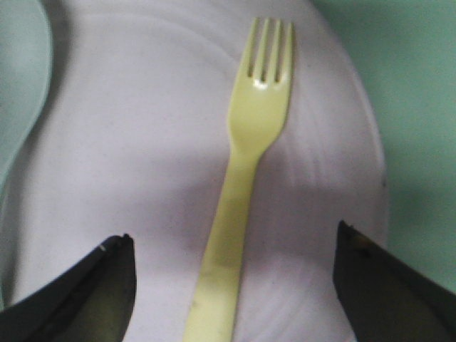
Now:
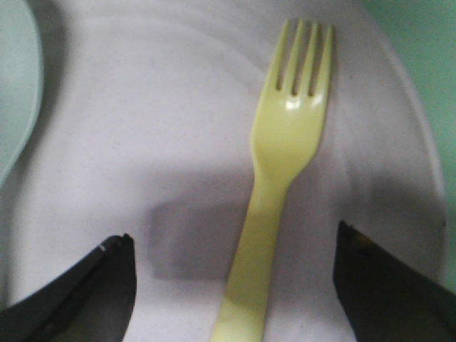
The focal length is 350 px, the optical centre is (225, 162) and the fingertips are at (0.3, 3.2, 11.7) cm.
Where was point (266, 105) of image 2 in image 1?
[239, 90]
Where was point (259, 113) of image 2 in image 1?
[234, 97]
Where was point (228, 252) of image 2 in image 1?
[208, 217]
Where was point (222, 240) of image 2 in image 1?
[203, 209]
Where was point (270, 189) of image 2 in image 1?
[243, 163]
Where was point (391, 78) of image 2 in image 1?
[341, 66]
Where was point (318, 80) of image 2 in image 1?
[283, 68]
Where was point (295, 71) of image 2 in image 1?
[263, 61]
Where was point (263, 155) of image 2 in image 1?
[238, 133]
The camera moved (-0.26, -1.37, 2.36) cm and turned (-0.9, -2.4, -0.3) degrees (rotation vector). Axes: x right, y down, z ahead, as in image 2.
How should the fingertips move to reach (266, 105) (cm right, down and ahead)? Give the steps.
Same point in image 1: (239, 90)
Lens distortion: small
Corrected for the turn = (239, 90) rotated by (0.9, 2.4, 0.3) degrees = (254, 84)
Shift in y = 84 − 105 = -21 px
Pixels from centre = 84 − 162 = -78 px
Depth = (focal length × move down − pixels from centre × move ahead) / shift = (350 × (-1.37) − (-78) × 2.36) / (-21) = (-479.5 − (-184.08)) / (-21) = -295.42 / (-21) = 14.1 cm
Right of the camera = (x − centre x) × depth / focal length = (266 − 225) × 14.1 / 350 = 1.7 cm
Down from the camera = (y − centre y) × depth / focal length = (105 − 162) × 14.1 / 350 = -2.3 cm
Offset = (right, down, depth) − fingertips = (1.7, -2.3, 14.1) − (0.3, 3.2, 11.7) = (1.4, -5.5, 2.4) cm
Between the fingers? no
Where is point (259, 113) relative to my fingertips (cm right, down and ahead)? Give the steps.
Same point in image 1: (234, 97)
Lens distortion: small
Corrected for the turn = (234, 97) rotated by (0.9, 2.4, 0.3) degrees = (249, 91)
Shift in y = 91 − 113 = -22 px
Pixels from centre = 91 − 162 = -71 px
Depth = (focal length × move down − pixels from centre × move ahead) / shift = (350 × (-1.37) − (-71) × 2.36) / (-22) = (-479.5 − (-167.56)) / (-22) = -311.94 / (-22) = 14.2 cm
Right of the camera = (x − centre x) × depth / focal length = (259 − 225) × 14.2 / 350 = 1.4 cm
Down from the camera = (y − centre y) × depth / focal length = (113 − 162) × 14.2 / 350 = -2.0 cm
Offset = (right, down, depth) − fingertips = (1.4, -2.0, 14.2) − (0.3, 3.2, 11.7) = (1.1, -5.2, 2.5) cm
Between the fingers? no
